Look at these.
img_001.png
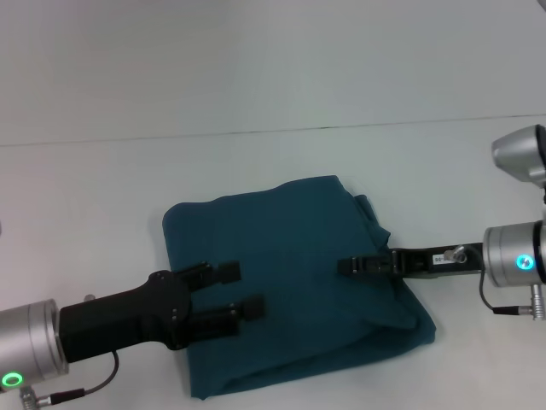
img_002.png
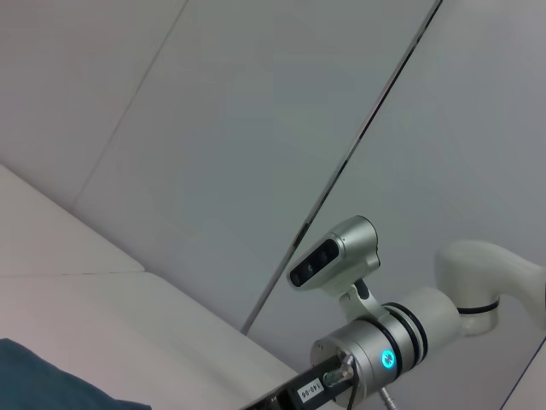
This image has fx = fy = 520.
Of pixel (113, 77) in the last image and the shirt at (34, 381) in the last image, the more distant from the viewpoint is pixel (113, 77) in the last image.
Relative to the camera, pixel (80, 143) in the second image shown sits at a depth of 0.95 m.
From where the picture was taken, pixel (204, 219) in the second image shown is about 0.88 m away.
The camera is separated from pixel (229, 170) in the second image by 0.87 m.
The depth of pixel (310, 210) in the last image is 0.84 m.
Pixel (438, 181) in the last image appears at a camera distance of 0.79 m.
